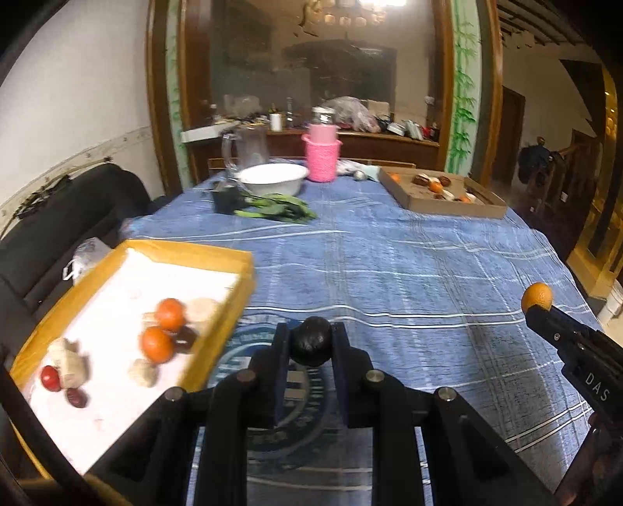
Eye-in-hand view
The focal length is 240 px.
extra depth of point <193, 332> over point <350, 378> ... 120mm
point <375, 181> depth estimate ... 579mm
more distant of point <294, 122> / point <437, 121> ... point <294, 122>
